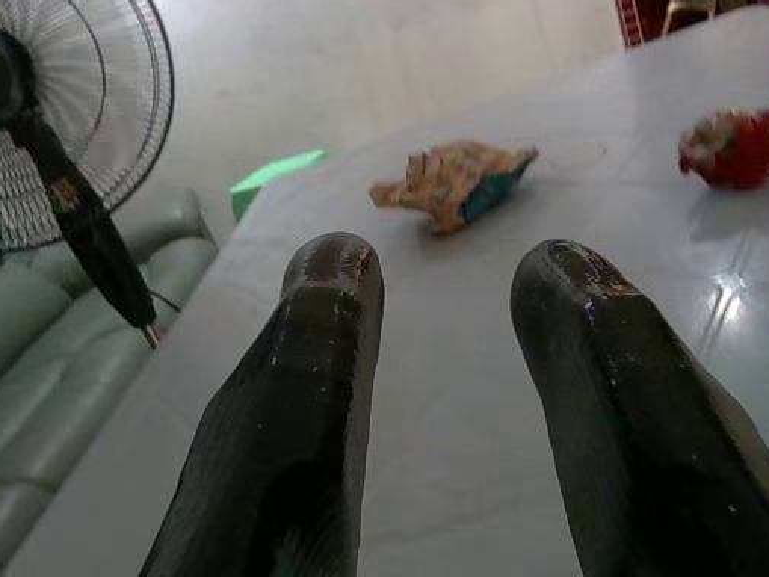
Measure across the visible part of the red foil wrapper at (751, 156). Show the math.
Actual span ≈ 5.0 cm
Endpoints: (733, 110), (762, 184)
Span in pixels = √((762 - 733)² + (184 - 110)²) = 79 px
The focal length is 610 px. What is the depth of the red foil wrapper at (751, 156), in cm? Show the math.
Distance from the camera = focal length × actual span / span in pixels = 610 × 5.0 / 79 = 38.6 cm
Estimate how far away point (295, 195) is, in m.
0.794
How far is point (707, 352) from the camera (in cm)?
27.1
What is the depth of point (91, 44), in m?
0.758
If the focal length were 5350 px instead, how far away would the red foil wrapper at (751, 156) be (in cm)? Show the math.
Distance from the camera = focal length × actual span / span in pixels = 5350 × 5.0 / 79 = 338.6 cm
